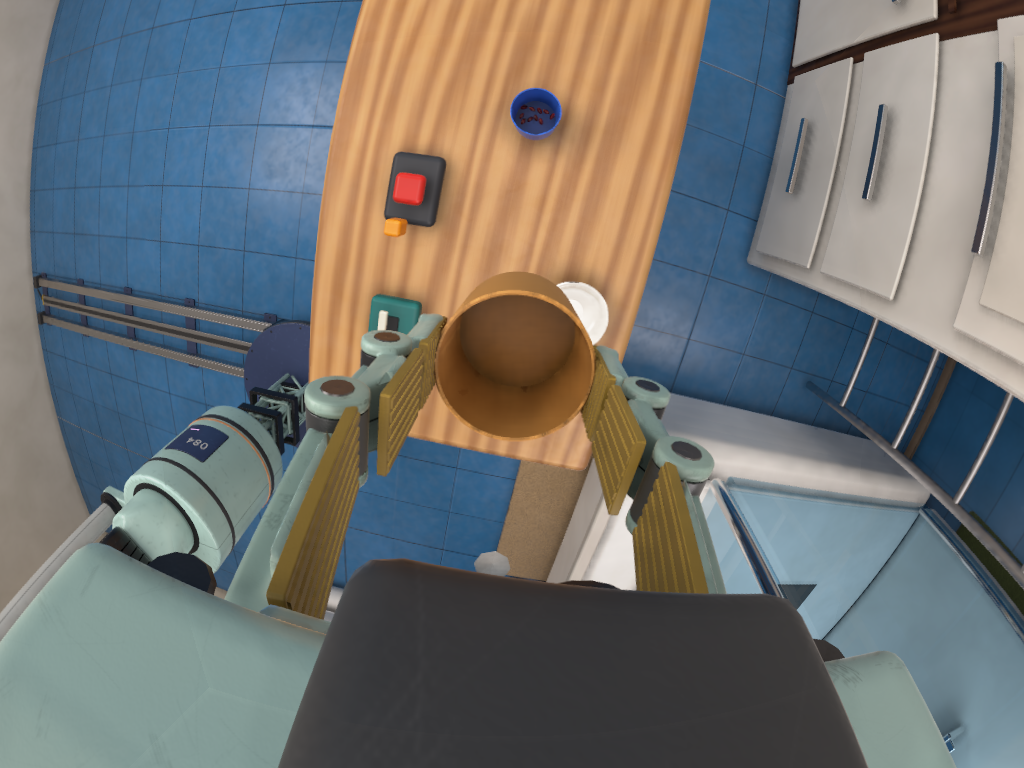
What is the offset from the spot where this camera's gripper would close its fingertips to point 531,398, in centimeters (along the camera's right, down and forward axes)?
(1.1, 1.1, 5.1)

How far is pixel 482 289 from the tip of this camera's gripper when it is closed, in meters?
0.047

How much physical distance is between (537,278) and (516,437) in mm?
85

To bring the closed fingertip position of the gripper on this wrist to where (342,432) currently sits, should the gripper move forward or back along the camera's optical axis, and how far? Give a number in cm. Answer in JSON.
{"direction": "back", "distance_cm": 9.4}

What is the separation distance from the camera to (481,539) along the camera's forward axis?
2001 mm

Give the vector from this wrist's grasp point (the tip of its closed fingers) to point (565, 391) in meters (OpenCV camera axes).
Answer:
(0.028, 0.007, 0.034)

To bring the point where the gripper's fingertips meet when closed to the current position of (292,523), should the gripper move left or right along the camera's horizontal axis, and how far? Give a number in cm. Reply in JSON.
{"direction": "left", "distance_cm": 4.4}

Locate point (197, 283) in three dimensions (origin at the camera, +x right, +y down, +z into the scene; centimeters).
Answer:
(-133.8, -42.8, 155.1)

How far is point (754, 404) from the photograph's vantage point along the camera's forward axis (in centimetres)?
166.8

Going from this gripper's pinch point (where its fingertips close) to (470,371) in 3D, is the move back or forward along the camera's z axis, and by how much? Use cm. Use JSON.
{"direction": "forward", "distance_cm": 5.5}

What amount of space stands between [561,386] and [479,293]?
0.074m

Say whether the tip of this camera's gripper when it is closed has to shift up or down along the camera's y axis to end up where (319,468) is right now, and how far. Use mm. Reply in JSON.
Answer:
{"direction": "down", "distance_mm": 22}

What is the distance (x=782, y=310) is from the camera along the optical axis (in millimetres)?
1504

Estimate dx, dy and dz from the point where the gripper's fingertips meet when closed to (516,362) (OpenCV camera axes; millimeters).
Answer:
(2, -10, 60)

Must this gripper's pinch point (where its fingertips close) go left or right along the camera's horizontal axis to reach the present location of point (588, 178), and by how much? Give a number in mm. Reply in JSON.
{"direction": "right", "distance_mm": 124}

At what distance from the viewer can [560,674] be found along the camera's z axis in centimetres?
1.9

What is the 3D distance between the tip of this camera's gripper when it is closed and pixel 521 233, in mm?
566

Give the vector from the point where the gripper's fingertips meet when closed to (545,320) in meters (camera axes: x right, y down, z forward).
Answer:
(0.019, -0.034, 0.049)

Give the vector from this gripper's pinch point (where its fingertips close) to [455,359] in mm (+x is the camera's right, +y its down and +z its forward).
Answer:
(-32, -11, 39)

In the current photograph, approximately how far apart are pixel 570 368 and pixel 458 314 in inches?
3.22
